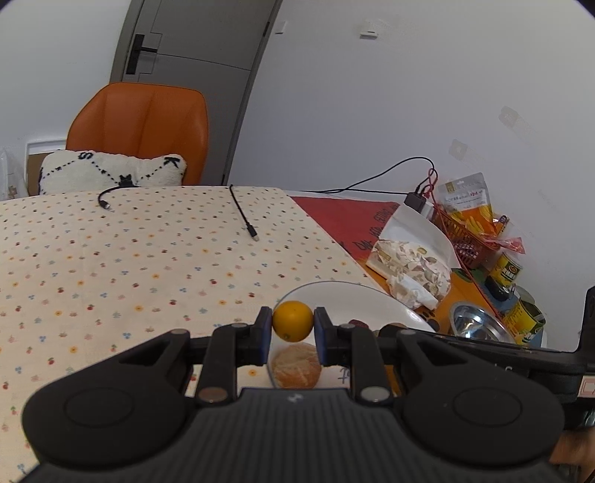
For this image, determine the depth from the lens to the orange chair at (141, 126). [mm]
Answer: I'd say 710 millimetres.
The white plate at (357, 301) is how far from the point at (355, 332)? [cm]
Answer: It's about 21.6 centimetres.
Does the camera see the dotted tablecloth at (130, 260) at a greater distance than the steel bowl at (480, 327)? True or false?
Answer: False.
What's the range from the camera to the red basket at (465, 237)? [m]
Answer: Roughly 0.607 metres from the viewpoint.
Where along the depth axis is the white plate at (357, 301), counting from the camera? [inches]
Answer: Estimated at 12.1 inches.
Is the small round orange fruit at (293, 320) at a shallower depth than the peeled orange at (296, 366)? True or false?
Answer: True.
